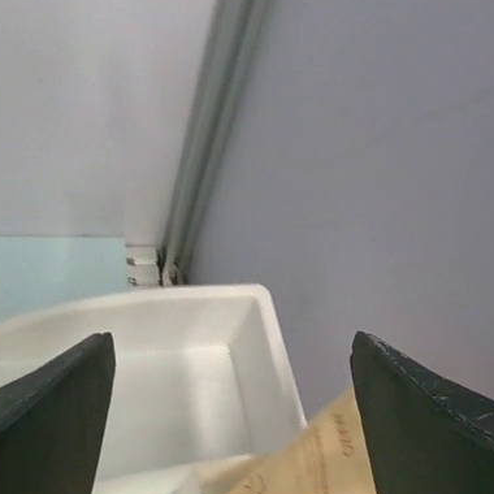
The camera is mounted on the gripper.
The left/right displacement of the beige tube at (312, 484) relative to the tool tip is 34 mm to the right.
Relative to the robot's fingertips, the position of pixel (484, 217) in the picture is higher.
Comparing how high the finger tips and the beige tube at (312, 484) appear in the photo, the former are higher.
